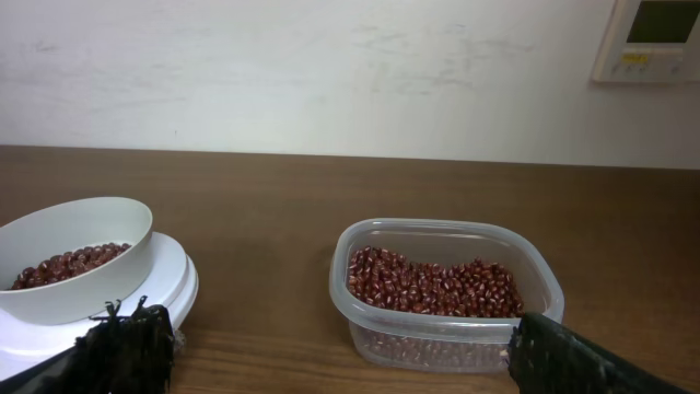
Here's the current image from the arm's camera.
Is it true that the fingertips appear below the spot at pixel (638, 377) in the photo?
No.
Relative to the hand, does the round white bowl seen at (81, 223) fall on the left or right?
Left, as far as I can tell.
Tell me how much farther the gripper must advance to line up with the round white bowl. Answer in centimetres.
Approximately 20.7 cm.
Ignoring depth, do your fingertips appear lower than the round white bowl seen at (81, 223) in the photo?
Yes.
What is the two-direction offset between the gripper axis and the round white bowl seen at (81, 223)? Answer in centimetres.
It's 24.3 cm left and 8.4 cm down in the gripper's frame.
